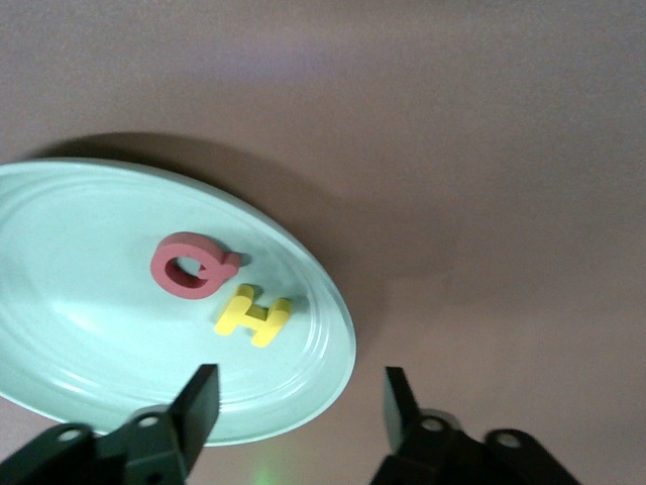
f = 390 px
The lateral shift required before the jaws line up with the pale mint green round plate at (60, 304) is 12.7 centimetres to the left.
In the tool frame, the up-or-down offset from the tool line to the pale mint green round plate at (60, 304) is 2.9 centimetres up.
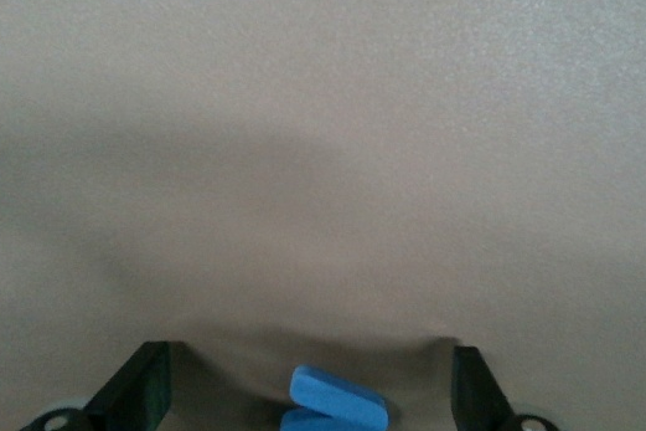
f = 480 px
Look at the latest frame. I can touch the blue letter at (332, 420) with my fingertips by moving 0.8 centimetres to the right, 0.0 centimetres down and 3.0 centimetres back.
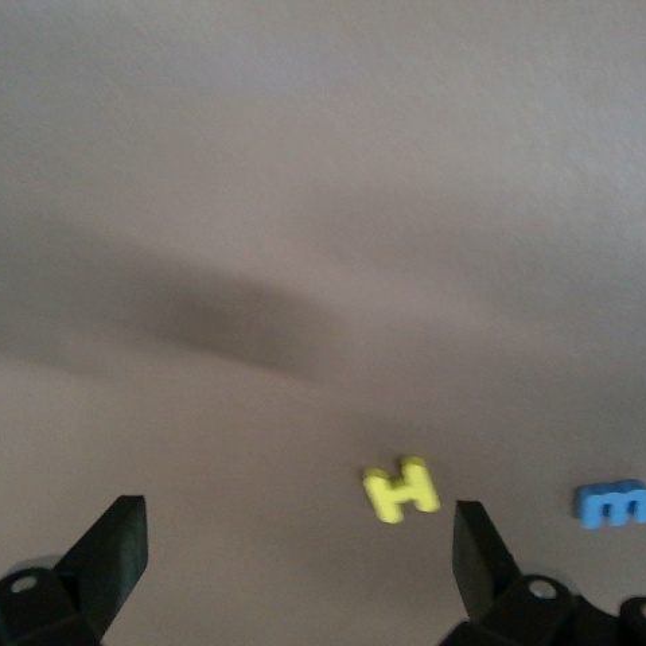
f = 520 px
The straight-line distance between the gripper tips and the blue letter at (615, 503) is 19.3 centimetres.
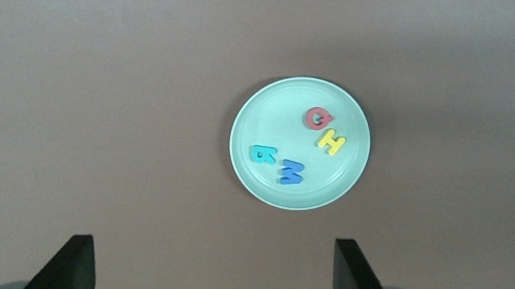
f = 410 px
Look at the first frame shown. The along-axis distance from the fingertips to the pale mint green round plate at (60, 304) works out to 3.8 centimetres.
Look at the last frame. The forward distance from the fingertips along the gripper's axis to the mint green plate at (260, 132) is 43.6 centimetres.
